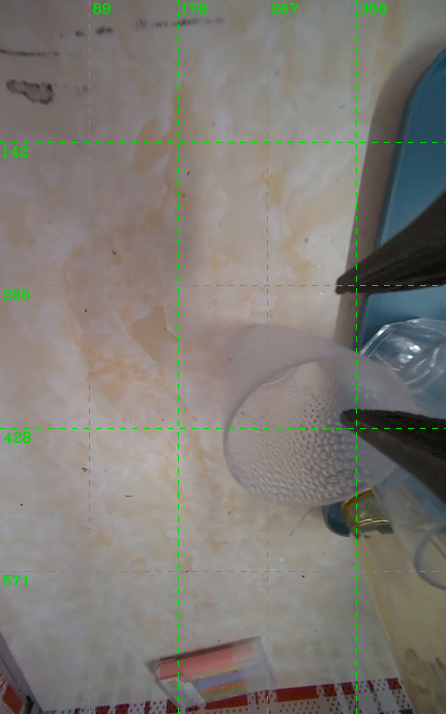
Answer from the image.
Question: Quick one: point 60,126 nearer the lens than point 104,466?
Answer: yes

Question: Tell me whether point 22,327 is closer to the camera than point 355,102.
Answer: no

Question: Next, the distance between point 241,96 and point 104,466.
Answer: 0.285m

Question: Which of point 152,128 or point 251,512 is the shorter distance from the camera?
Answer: point 152,128

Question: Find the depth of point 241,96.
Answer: 0.142m

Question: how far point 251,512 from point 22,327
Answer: 0.258m

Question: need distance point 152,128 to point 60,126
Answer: 0.049m

